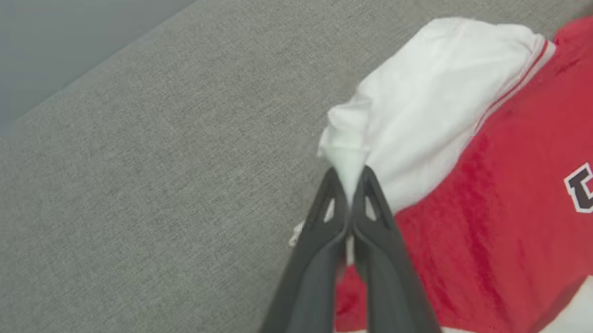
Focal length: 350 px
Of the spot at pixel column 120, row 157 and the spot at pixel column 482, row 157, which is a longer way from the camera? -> The spot at pixel column 120, row 157, I'd say.
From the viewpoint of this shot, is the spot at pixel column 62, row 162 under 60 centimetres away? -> yes
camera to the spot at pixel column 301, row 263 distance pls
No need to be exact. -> Maybe 7 centimetres.
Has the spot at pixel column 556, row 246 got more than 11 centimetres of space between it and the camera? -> yes
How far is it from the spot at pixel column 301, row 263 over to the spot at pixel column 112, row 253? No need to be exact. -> The distance is about 18 centimetres.
